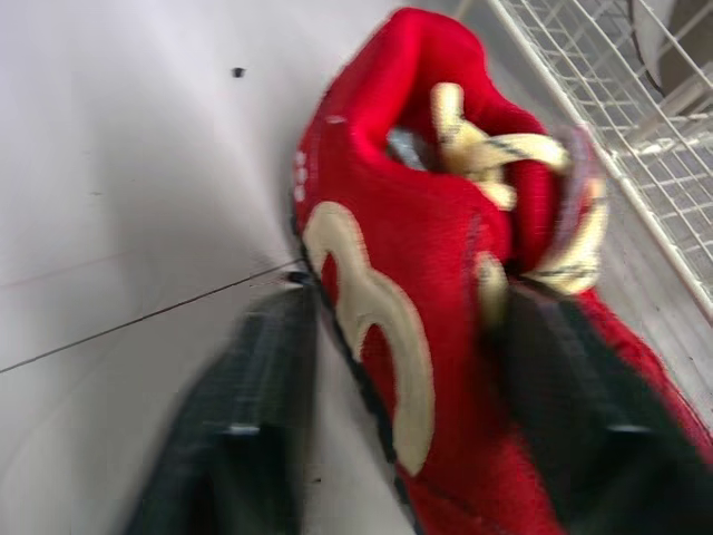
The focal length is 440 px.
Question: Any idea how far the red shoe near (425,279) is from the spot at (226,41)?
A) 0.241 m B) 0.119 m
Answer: B)

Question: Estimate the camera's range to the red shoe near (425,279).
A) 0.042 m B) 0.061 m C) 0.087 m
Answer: C)

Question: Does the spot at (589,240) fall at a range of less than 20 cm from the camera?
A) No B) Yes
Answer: B)

